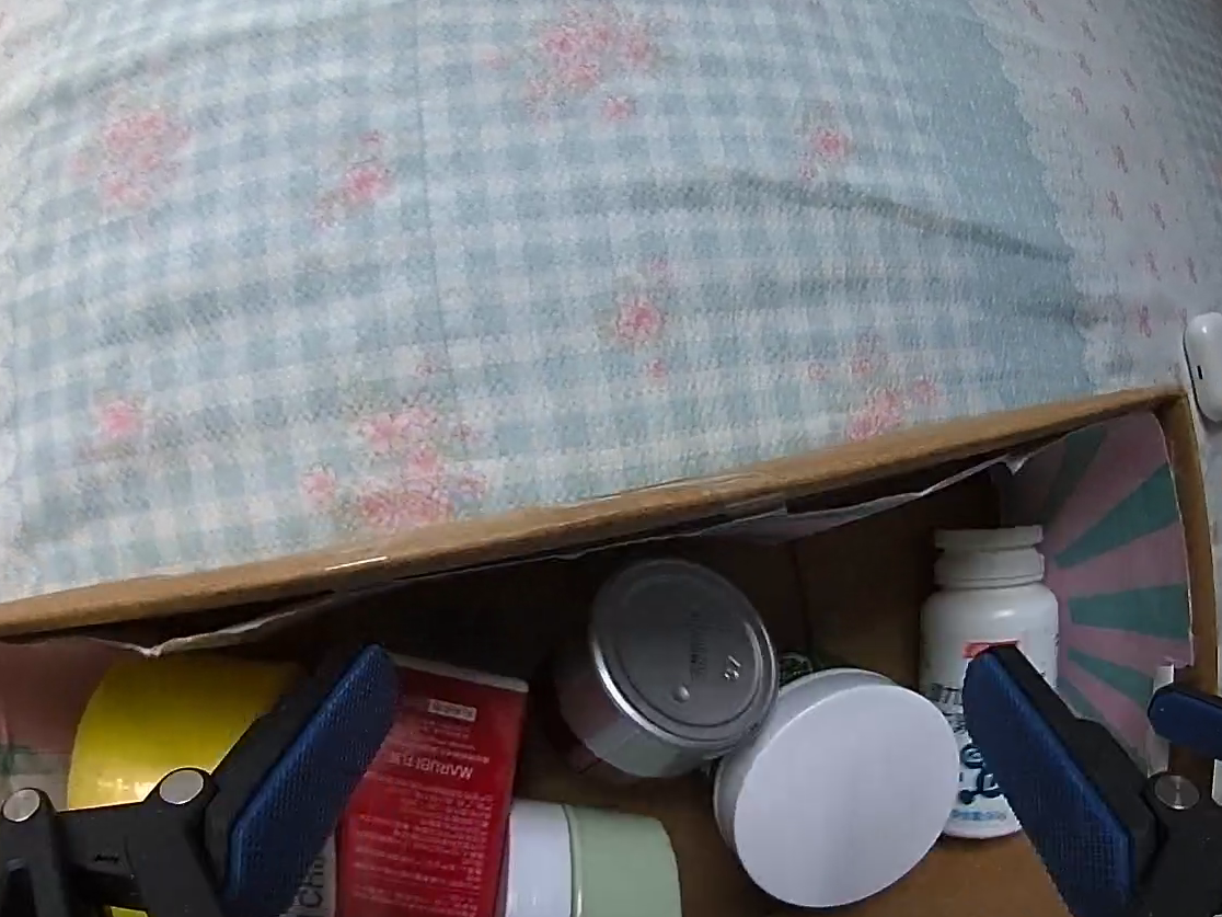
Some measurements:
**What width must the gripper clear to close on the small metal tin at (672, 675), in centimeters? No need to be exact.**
5 cm

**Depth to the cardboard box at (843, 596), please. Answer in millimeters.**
215 mm

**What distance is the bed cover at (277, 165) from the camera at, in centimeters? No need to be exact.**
17 cm

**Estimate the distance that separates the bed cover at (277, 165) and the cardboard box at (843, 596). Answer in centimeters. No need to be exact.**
23 cm

